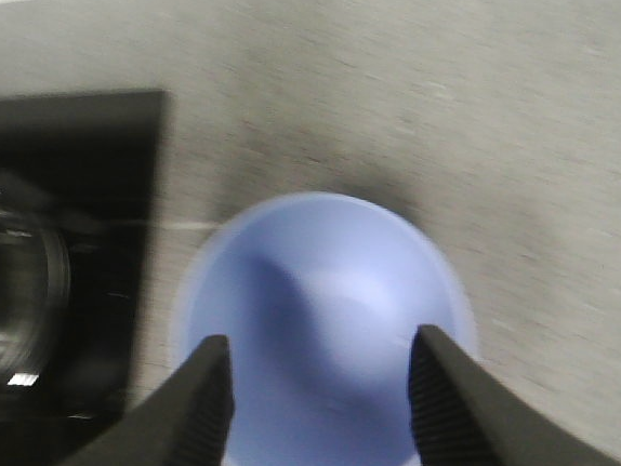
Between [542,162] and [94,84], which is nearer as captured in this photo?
[542,162]

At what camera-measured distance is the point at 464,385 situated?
8.7 centimetres

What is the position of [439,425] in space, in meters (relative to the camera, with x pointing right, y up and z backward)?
(0.024, -0.035, -0.097)

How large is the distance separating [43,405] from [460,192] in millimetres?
308

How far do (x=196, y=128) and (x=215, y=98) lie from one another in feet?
0.091

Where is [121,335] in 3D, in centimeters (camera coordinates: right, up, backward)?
(-12.7, -6.9, -36.3)

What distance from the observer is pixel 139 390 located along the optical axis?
0.347 metres

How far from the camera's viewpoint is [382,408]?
300 millimetres

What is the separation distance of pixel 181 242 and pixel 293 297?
0.102 m

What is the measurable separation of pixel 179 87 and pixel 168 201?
9.8cm

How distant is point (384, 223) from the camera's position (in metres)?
0.279

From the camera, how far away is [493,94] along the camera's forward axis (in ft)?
1.182

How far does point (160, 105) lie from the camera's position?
0.415 meters

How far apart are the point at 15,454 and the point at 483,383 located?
1.198 feet

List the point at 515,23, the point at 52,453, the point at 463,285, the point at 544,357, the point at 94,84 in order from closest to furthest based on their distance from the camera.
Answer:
1. the point at 544,357
2. the point at 463,285
3. the point at 52,453
4. the point at 515,23
5. the point at 94,84

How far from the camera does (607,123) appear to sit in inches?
13.27

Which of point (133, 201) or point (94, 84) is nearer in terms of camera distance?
point (133, 201)

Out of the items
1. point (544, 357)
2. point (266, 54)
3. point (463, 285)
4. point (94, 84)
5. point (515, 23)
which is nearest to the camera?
point (544, 357)

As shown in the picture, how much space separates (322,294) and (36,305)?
0.659 ft

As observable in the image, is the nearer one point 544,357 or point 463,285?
point 544,357

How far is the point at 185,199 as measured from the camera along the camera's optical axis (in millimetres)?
388

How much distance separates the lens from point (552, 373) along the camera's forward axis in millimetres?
299

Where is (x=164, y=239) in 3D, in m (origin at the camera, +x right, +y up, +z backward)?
(-0.103, -0.005, -0.380)
